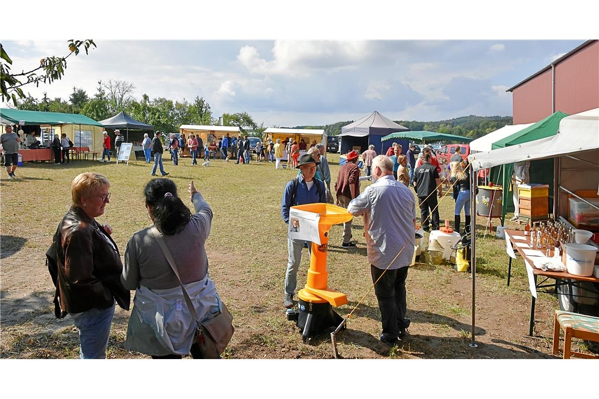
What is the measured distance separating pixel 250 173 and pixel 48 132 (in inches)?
627

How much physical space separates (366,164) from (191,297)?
15.7 metres

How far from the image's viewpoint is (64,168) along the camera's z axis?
1792 cm

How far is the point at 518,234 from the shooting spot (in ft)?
18.7

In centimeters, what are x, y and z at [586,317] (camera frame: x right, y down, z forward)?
(241, 100, 354)

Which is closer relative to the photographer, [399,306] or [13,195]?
[399,306]

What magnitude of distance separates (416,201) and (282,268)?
7.52 metres

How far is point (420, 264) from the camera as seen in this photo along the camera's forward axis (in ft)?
22.0

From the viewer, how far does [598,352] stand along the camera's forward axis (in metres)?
3.86

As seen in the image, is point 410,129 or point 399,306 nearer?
point 399,306

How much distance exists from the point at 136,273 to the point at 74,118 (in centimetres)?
2345

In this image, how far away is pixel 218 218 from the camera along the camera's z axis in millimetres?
9609

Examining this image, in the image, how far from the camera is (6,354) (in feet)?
11.7

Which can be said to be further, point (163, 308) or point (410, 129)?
point (410, 129)

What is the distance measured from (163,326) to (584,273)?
376cm

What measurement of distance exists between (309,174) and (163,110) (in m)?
50.0

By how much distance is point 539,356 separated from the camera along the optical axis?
150 inches

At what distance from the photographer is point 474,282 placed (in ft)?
12.8

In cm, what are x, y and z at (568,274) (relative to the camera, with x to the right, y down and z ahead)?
(256, 71, 399)

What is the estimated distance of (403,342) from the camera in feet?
13.2

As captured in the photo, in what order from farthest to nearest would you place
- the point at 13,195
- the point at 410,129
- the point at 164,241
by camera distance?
the point at 410,129 > the point at 13,195 > the point at 164,241

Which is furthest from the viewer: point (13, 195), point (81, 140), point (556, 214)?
point (81, 140)

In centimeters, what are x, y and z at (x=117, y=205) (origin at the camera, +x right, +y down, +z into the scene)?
(-451, 14, 1045)
